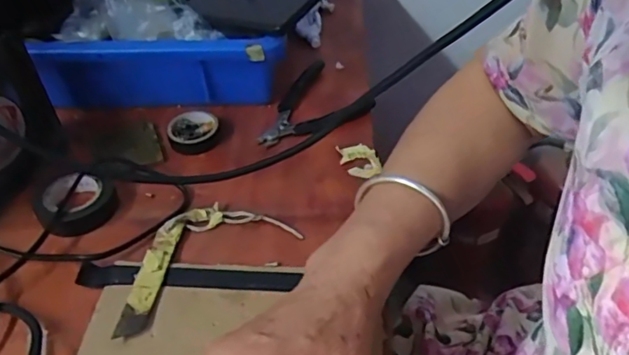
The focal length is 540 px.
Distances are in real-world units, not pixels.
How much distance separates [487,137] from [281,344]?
0.20m

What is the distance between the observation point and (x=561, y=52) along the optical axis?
0.975 ft

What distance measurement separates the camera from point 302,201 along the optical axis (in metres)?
0.44

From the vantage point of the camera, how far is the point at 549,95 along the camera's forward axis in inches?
12.51

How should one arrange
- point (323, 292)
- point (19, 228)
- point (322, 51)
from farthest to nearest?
1. point (322, 51)
2. point (19, 228)
3. point (323, 292)

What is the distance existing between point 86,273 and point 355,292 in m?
0.22

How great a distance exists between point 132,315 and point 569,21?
31.8 cm

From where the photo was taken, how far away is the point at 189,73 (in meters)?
0.49

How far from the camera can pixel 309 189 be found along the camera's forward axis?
452 mm

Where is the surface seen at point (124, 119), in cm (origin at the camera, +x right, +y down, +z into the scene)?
(-18.5, -5.6, 52.4)

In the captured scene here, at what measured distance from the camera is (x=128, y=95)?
1.714 feet

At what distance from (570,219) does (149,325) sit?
269 mm

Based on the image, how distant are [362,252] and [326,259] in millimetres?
22

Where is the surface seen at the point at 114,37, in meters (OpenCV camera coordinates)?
(-0.184, -0.129, 0.497)

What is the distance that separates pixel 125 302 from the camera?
366 millimetres

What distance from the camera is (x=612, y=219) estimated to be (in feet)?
0.60

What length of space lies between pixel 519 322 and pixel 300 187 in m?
0.20

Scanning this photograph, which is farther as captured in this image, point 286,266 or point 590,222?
point 286,266

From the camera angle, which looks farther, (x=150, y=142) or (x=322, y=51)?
(x=322, y=51)

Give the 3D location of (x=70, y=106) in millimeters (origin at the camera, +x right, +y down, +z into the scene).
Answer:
(-245, -71, 540)

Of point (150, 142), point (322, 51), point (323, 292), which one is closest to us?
point (323, 292)

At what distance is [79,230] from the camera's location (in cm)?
42.7
